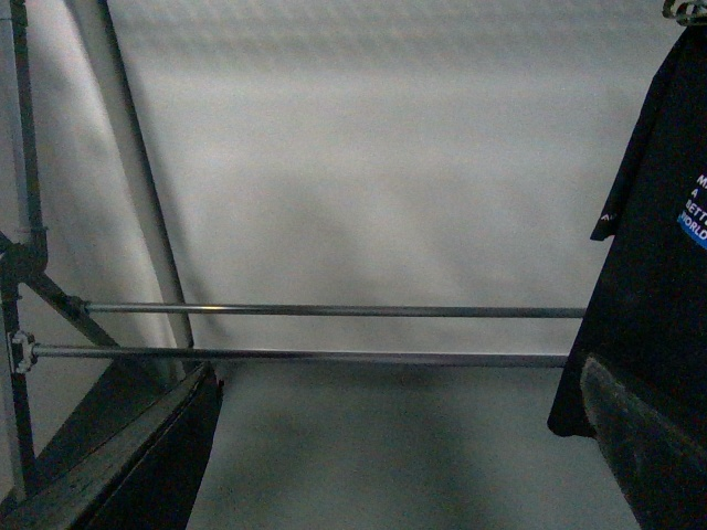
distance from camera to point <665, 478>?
approx. 7.5 centimeters
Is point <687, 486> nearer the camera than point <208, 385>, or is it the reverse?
point <687, 486>
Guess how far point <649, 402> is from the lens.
approx. 7.8 centimeters
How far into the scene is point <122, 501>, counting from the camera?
approx. 6.6 centimeters
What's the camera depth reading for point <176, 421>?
approx. 8.0 centimeters
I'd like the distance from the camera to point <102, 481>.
approx. 6.4 centimeters
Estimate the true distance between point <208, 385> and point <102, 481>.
approx. 2.9 centimeters
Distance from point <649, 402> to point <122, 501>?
approx. 9.0 centimeters
